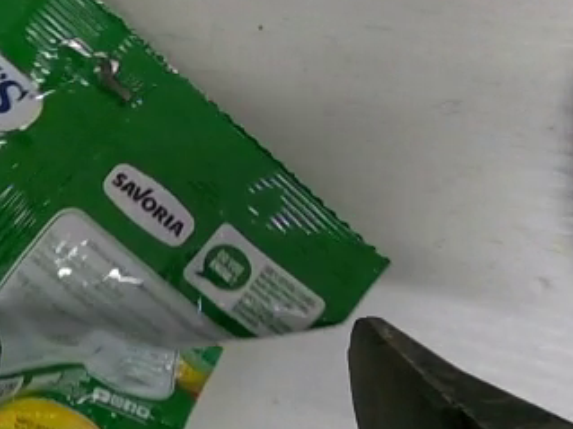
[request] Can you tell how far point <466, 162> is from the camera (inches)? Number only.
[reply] 6.2
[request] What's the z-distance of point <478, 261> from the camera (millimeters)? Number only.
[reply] 167
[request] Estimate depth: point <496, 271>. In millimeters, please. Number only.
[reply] 167
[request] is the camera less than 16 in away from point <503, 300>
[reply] Yes
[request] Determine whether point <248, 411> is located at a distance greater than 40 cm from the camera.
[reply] No
